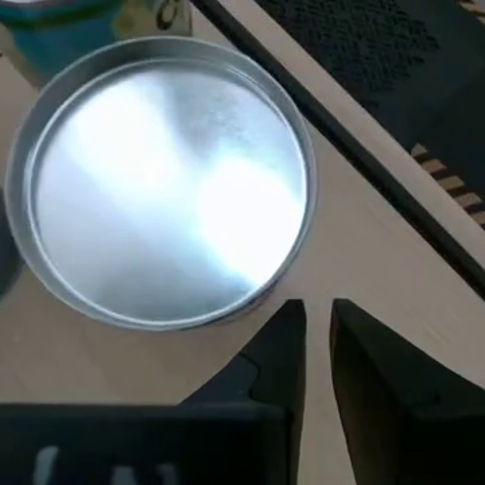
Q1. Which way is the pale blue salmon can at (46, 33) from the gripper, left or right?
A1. left

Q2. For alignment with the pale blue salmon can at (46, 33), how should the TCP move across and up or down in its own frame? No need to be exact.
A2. left: 7 cm, then up: 7 cm

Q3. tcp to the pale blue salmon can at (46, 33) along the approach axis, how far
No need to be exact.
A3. 3 cm

